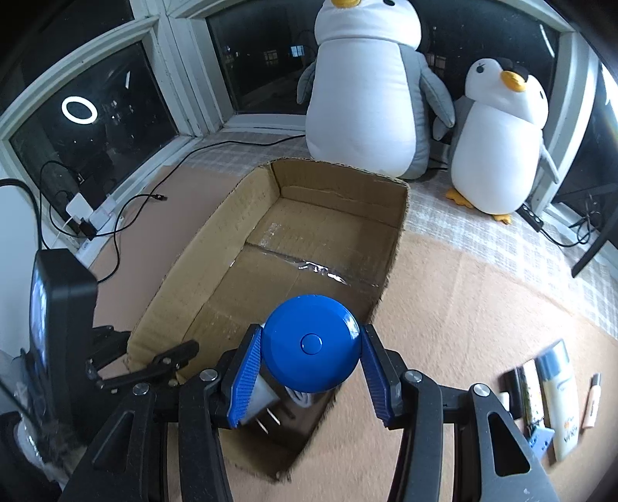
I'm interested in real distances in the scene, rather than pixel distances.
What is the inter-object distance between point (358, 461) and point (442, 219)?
280 millimetres

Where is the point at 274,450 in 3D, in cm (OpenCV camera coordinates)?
(-3.0, 14.8, 15.1)

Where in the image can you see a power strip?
[94, 246]

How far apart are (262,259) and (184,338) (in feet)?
0.395

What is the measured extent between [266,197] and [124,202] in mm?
367

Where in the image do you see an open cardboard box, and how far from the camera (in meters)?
(216, 247), 0.232 meters

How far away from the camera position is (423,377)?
0.240ft

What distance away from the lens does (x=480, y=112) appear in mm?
171

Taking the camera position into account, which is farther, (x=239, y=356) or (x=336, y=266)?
(x=336, y=266)

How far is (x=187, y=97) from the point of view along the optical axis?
1.297 feet

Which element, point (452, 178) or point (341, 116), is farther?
point (452, 178)

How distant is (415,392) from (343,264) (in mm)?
175

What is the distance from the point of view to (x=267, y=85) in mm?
394

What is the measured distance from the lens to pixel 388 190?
8.62 inches

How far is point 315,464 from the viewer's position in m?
0.146

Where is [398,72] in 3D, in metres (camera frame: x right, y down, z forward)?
(0.094, -0.211, 0.179)

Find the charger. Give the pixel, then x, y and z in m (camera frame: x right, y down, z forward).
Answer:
(267, 390), at (-0.033, 0.093, 0.162)

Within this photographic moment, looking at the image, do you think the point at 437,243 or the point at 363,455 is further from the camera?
the point at 437,243

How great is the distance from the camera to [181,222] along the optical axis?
12.61 inches

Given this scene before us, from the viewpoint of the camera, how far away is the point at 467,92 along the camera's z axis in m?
0.173
